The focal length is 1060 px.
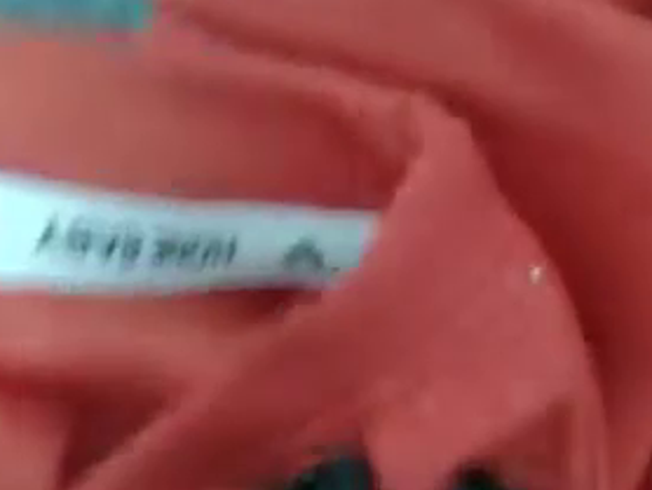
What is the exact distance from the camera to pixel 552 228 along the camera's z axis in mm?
138

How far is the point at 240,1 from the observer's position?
139 millimetres

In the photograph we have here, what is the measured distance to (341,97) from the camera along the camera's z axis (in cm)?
13.7

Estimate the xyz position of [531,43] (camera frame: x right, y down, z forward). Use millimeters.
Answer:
(26, -25, 133)

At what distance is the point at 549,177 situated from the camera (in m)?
0.137

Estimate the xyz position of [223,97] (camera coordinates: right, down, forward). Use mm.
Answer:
(-13, -19, 140)

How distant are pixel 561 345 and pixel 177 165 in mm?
56

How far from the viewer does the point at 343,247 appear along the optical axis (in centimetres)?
13.8

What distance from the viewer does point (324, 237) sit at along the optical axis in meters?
0.139

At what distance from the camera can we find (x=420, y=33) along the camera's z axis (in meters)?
0.136

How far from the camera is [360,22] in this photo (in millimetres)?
137

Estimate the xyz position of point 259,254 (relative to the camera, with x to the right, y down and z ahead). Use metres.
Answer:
(-0.009, 0.001, 0.140)

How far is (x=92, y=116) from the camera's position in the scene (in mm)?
142
